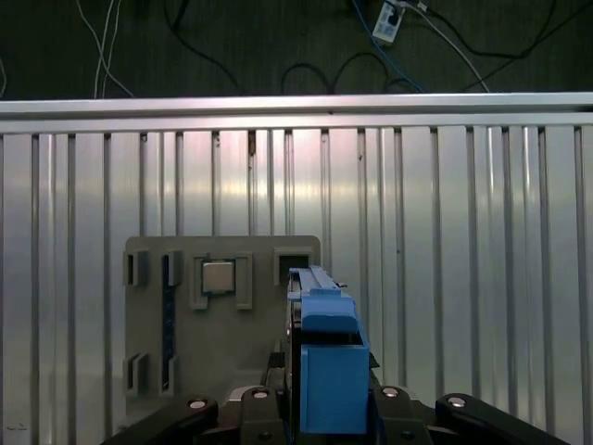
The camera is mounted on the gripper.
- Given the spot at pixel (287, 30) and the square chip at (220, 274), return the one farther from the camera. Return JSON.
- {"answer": "spot at pixel (287, 30)"}
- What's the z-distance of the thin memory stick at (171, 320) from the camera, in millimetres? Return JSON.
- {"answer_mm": 385}
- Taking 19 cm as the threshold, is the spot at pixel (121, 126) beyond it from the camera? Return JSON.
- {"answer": true}
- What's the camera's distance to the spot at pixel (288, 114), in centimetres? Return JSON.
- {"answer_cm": 41.0}
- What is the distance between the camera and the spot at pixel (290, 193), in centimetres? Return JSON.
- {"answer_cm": 40.3}
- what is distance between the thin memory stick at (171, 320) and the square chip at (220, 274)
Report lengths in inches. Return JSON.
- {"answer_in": 2.8}
